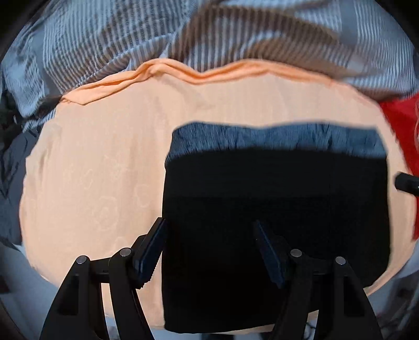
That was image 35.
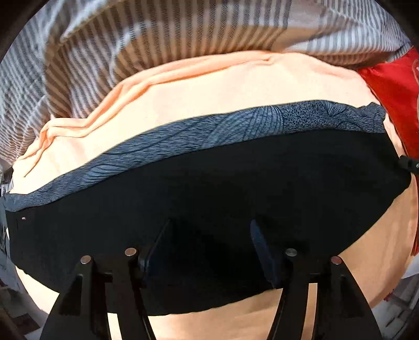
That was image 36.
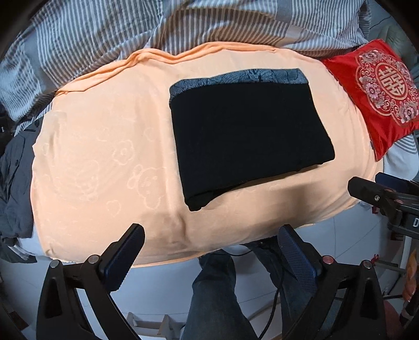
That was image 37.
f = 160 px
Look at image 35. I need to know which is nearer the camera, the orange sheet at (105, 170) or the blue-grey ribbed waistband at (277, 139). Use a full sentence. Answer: From the camera's viewpoint, the closer of the orange sheet at (105, 170) and the blue-grey ribbed waistband at (277, 139) is the blue-grey ribbed waistband.
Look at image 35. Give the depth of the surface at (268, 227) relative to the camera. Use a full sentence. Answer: In camera coordinates, the surface at (268, 227) has a depth of 9.4 cm.
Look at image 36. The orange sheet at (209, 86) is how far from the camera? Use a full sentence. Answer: The photo places the orange sheet at (209, 86) at a depth of 17.1 cm.
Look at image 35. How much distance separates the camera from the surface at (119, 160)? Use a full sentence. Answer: Seen from the camera, the surface at (119, 160) lies at a depth of 21.6 cm.
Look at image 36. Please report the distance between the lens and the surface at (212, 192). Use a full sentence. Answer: The surface at (212, 192) appears at a camera distance of 14.3 cm.
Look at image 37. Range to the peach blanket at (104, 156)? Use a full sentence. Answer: The distance between the lens and the peach blanket at (104, 156) is 26.8 cm.
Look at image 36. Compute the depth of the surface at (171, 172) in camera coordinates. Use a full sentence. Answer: The surface at (171, 172) appears at a camera distance of 15.4 cm.
